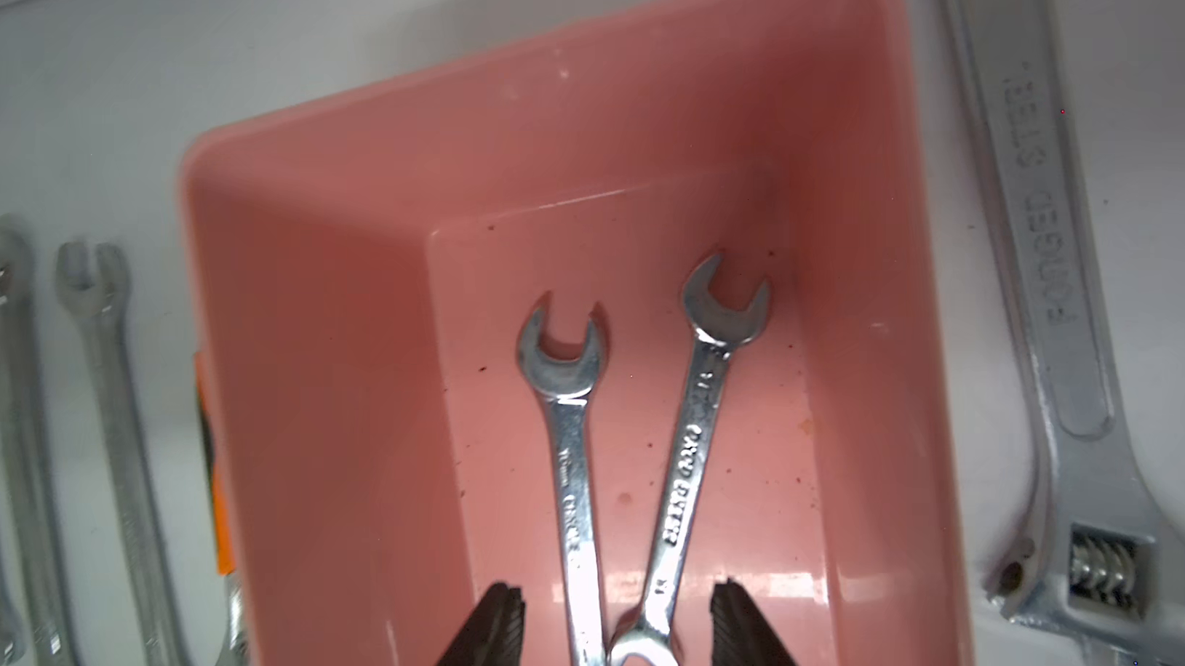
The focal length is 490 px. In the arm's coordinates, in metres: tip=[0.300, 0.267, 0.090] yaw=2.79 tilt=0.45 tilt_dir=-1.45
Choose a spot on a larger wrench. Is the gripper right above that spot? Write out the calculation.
Larger wrench: at (1100, 578)
Going straight down, the gripper lands at: (658, 467)
Error right in the image: about 0.134 m
Error up in the image: about -0.021 m
Image right, in the arm's axes = (cos(yaw), sin(yaw)) = (cos(2.79), sin(2.79)) = (-0.939, 0.344)
Image up, in the arm's axes = (-sin(yaw), cos(yaw)) = (-0.344, -0.939)
Move = error right * image right + error up * image up = 0.134 * (-0.939, 0.344) + (-0.021) * (-0.344, -0.939) = (-0.119, 0.066) m
Goal = tip + move = (0.300, 0.267) + (-0.119, 0.066) = (0.181, 0.333) m
Distance to move = sqrt((-0.119)^2 + 0.066^2) = 0.136 m
Lined up (within 0.02 m)? 0.136 >= 0.02, so no
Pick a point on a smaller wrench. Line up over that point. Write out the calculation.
Smaller wrench: at (91, 290)
Going straight down, the gripper lands at: (658, 467)
Error right in the image: about -0.267 m
Error up in the image: about 0.058 m
Image right, in the arm's axes = (cos(yaw), sin(yaw)) = (cos(2.79), sin(2.79)) = (-0.939, 0.344)
Image up, in the arm's axes = (-sin(yaw), cos(yaw)) = (-0.344, -0.939)
Move = error right * image right + error up * image up = -0.267 * (-0.939, 0.344) + 0.058 * (-0.344, -0.939) = (0.231, -0.146) m
Goal = tip + move = (0.300, 0.267) + (0.231, -0.146) = (0.531, 0.121) m
Distance to move = sqrt(0.231^2 + (-0.146)^2) = 0.273 m
Already lined up (within 0.02 m)? 0.273 >= 0.02, so no
